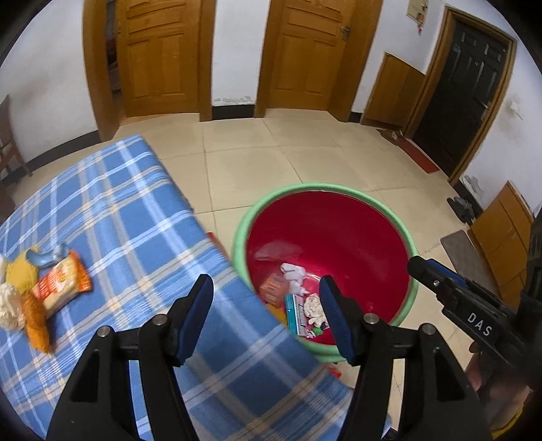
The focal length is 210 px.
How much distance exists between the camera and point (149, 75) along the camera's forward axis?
121.1 centimetres

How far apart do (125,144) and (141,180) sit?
0.437 ft

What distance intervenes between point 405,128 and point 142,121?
9.328ft

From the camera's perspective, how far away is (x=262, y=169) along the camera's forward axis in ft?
3.80

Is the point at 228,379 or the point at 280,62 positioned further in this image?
the point at 280,62

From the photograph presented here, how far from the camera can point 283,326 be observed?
0.507 feet

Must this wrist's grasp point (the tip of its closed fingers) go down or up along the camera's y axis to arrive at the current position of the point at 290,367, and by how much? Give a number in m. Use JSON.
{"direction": "down", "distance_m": 0.075}

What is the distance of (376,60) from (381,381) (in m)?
2.25

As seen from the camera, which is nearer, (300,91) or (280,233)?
(280,233)

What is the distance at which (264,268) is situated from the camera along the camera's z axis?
1.370 ft

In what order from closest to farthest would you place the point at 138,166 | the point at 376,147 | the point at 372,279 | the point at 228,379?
the point at 228,379, the point at 138,166, the point at 372,279, the point at 376,147

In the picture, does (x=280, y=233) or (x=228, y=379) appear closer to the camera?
(x=228, y=379)

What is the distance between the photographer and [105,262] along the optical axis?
0.529 feet

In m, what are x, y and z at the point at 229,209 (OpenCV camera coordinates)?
(-0.179, -0.072, 0.949)

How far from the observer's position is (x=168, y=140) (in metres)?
1.26

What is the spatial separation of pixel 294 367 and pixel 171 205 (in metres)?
0.20

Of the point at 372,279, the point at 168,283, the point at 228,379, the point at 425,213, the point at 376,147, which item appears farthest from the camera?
the point at 376,147

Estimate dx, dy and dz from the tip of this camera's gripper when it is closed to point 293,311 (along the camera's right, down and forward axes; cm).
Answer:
(4.9, 13.9, 25.8)

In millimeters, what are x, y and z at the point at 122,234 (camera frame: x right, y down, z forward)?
(-156, 11, 183)

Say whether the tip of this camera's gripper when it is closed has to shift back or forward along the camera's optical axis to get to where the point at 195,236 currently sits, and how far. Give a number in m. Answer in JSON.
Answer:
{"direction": "forward", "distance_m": 0.065}

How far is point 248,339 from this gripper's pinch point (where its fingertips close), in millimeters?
58

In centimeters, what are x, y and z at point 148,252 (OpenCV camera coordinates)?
(-11.6, 2.7, 17.6)

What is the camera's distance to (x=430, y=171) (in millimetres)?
1585

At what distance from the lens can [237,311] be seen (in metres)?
0.16

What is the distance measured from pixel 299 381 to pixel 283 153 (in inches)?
51.29

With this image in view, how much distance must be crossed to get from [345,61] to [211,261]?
7.173ft

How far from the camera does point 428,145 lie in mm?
1825
